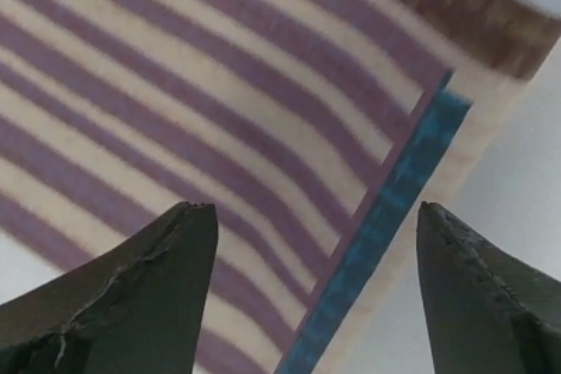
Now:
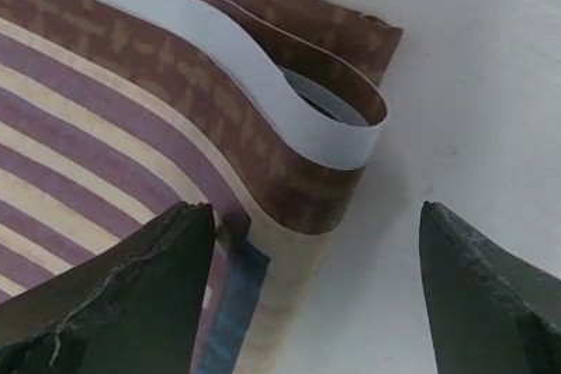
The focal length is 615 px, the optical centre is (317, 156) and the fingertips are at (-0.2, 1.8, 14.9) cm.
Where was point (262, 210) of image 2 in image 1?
[470, 58]
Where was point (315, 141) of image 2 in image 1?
out of view
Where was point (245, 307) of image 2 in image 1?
[432, 155]
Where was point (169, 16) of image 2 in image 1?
out of view
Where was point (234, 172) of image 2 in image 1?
[433, 31]
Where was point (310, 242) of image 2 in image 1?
[509, 93]
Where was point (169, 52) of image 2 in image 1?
out of view
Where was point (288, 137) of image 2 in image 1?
out of view
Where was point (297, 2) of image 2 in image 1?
out of view
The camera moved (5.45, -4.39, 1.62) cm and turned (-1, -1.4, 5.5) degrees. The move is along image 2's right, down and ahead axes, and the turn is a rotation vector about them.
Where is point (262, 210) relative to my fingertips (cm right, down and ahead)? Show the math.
Same point in image 1: (470, 58)
Lens distortion: small
With the camera's turn undone = (470, 58) rotated by (1, 1.4, -5.5) degrees = (476, 31)
Disparity in x = 476 - 262 = 214 px
Pixels from centre = 476 - 317 = 159 px
Depth = (focal length × move right - pixels from centre × move ahead) / disparity = (615 × 5.45 - 159 × 1.62) / 214 = (3351.75 - 257.58) / 214 = 3094.17 / 214 = 14.5 cm
Right of the camera = (x - centre x) × depth / focal length = (262 - 317) × 14.5 / 615 = -1.3 cm
Down from the camera = (y - centre y) × depth / focal length = (210 - 156) × 14.5 / 615 = 1.3 cm
From the fingertips = (right, down, depth) - fingertips = (-1.3, 1.3, 14.5) - (-0.2, 1.8, 14.9) = (-1.1, -0.5, -0.4) cm
If I closed now, would that point be between the fingertips? yes
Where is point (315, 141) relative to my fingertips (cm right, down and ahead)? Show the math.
Same point in image 1: out of view, so can't triangulate
Estimated depth ≈ 12.9 cm
Right of the camera = (x - centre x) × depth / focal length = (315 - 317) × 12.9 / 615 = 0.0 cm
Down from the camera = (y - centre y) × depth / focal length = (141 - 156) × 12.9 / 615 = -0.3 cm
From the fingertips = (right, down, depth) - fingertips = (0.0, -0.3, 12.9) - (-0.2, 1.8, 14.9) = (0.2, -2.1, -2.0) cm
If I closed now, would that point be between the fingertips? no
